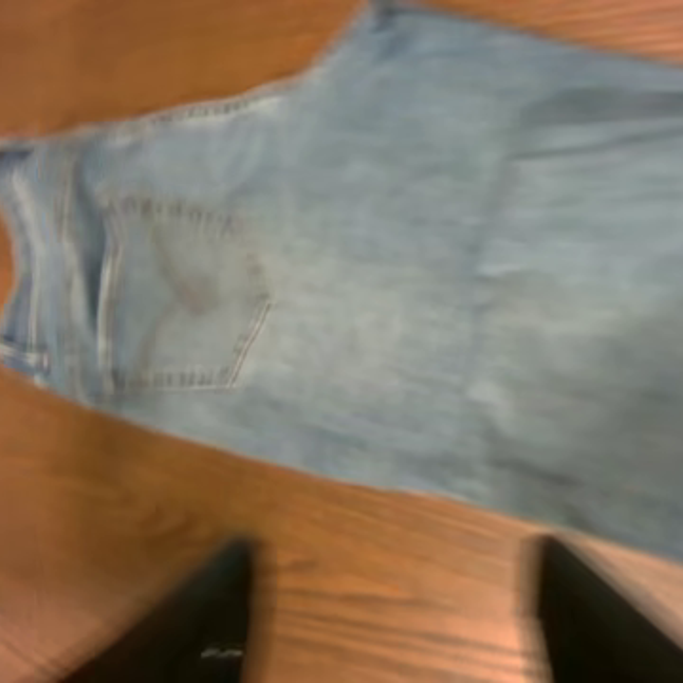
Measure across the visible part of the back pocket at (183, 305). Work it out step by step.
Physical span ≈ 13.0 cm
Opposite edges: (183, 202), (183, 387)
Span in the image = 387 - 202 = 185 px
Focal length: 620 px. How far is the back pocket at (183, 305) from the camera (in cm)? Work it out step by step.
Distance = focal length × physical span / span in the image = 620 × 13.0 / 185 = 43.6 cm
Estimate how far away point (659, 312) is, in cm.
27.6
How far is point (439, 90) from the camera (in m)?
0.32
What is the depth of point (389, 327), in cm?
34.7
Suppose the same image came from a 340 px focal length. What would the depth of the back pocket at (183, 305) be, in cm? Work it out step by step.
Distance = focal length × physical span / span in the image = 340 × 13.0 / 185 = 23.9 cm
